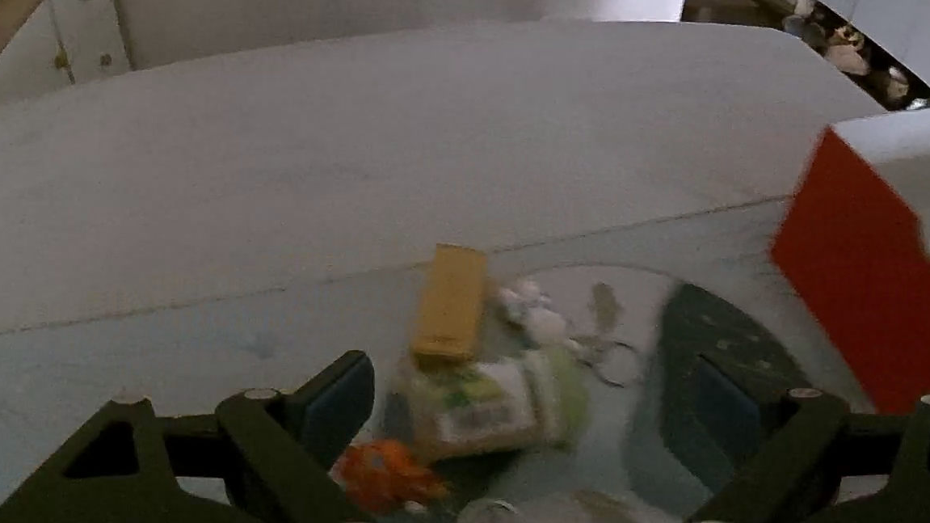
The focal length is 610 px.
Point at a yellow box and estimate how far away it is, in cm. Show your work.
Position in the image: (449, 301)
Opposite edges: (418, 302), (484, 314)
Size in the image = √((484 − 418)² + (314 − 302)²) = 67 px
Physical size ≈ 3.4 cm
Distance = focal length × physical size ÷ size in the image = 610 × 3.4 ÷ 67 = 31.0 cm
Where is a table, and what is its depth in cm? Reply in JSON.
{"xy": [298, 162], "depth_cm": 41.6}
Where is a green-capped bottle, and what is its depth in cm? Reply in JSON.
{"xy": [496, 405], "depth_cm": 25.1}
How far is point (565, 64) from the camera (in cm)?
54.5
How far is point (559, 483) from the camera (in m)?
0.268
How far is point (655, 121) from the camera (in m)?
0.492
